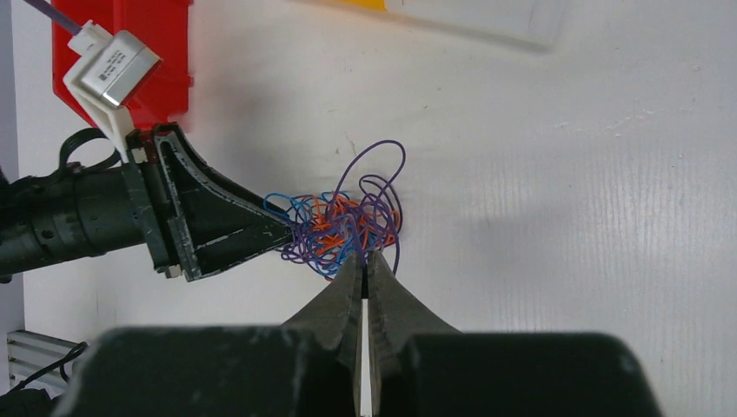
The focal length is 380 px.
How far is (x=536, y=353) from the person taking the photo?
0.03m

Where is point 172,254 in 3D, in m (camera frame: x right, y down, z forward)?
(-0.129, 0.032, 0.249)

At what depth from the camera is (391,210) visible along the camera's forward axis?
31.0cm

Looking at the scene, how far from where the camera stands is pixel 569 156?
0.25 meters

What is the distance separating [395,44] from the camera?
0.31 metres

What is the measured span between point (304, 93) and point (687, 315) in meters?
0.33

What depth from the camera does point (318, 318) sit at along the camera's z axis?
0.08m

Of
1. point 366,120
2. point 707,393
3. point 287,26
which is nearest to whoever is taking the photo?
point 707,393

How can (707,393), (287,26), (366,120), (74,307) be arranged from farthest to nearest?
(74,307), (287,26), (366,120), (707,393)

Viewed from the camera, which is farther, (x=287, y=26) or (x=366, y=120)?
(x=287, y=26)

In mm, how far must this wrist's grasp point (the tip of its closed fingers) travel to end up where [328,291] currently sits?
51

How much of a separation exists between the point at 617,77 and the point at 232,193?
0.28 m

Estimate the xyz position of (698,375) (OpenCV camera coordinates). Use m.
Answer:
(0.201, 0.103, 0.224)

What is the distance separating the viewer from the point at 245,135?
381 mm

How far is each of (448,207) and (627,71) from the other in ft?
0.47

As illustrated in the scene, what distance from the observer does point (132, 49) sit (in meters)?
0.22

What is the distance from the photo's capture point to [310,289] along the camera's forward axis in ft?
1.14

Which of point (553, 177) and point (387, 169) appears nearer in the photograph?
point (553, 177)

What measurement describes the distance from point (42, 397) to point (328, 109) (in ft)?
1.56

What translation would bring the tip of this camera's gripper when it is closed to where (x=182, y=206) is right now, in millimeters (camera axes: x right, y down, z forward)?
(-118, -17, 94)

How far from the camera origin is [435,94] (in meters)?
0.29

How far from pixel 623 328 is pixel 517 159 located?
5.13 inches

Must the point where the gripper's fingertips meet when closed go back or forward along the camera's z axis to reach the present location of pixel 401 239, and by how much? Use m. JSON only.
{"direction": "forward", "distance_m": 0.157}

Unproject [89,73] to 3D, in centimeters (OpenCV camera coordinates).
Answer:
(-16.0, -7.6, 21.7)

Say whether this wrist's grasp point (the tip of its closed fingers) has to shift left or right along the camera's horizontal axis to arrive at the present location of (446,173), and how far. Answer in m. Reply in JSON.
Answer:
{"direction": "right", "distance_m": 0.062}

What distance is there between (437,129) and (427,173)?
0.03m

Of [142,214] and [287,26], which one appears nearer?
[142,214]
